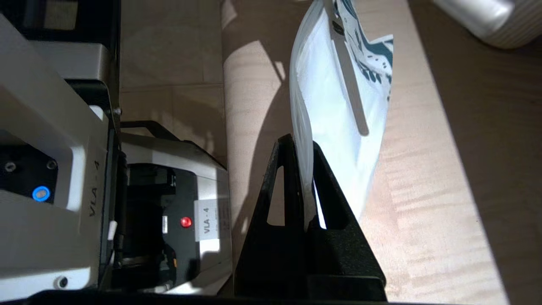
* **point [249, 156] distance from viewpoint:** 23.2 centimetres
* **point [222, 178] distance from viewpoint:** 73.0 centimetres
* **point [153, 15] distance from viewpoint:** 120.5 centimetres
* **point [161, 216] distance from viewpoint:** 70.9 centimetres
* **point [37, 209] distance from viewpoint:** 18.9 centimetres
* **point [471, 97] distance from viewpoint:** 28.0 centimetres
